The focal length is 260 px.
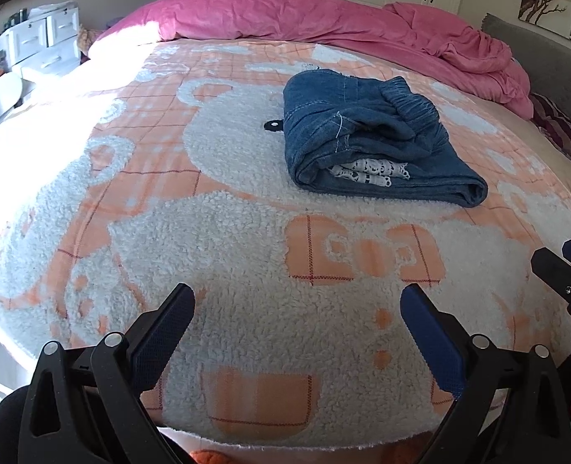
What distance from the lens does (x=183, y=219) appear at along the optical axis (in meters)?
0.153

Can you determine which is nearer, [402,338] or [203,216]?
[402,338]

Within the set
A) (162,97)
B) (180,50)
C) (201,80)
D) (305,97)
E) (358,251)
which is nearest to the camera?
(358,251)

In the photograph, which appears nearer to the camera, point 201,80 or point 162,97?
point 162,97

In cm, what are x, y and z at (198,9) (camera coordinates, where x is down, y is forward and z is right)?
(-70.2, 54.9, -29.0)

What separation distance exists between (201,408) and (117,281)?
0.274ft

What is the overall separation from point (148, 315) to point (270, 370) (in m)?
0.063

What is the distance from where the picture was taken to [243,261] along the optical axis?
140 mm

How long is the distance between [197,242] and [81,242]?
87 millimetres

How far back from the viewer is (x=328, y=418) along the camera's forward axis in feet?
0.335

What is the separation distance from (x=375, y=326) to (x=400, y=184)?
0.362 feet

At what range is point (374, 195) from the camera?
0.179 m

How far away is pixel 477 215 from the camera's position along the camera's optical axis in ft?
0.601

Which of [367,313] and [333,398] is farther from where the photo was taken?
[367,313]

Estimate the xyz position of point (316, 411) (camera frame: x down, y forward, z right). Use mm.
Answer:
(90, 103, 14)

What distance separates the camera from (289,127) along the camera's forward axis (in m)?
0.176

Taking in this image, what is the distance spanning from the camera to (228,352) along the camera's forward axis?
0.371ft

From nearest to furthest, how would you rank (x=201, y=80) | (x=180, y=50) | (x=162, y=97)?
(x=162, y=97), (x=201, y=80), (x=180, y=50)

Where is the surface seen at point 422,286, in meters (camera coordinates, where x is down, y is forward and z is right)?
(0.034, 0.137, 0.083)

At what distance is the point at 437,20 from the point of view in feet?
1.917

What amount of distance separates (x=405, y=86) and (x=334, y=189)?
0.505 feet

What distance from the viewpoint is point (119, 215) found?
149mm

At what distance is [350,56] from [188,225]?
0.508m
